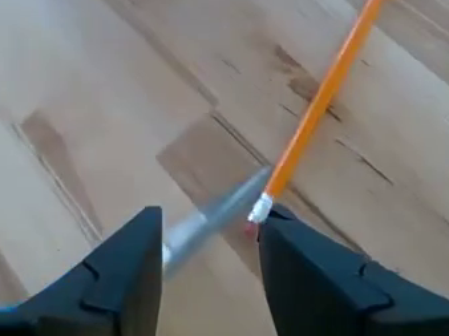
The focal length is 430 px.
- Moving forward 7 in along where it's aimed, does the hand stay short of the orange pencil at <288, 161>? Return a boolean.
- False
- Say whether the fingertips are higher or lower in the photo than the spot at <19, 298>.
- Higher
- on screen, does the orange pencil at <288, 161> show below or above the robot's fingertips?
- Above
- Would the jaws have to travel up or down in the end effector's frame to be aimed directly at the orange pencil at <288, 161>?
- Down
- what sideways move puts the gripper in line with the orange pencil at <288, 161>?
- 43 mm to the right
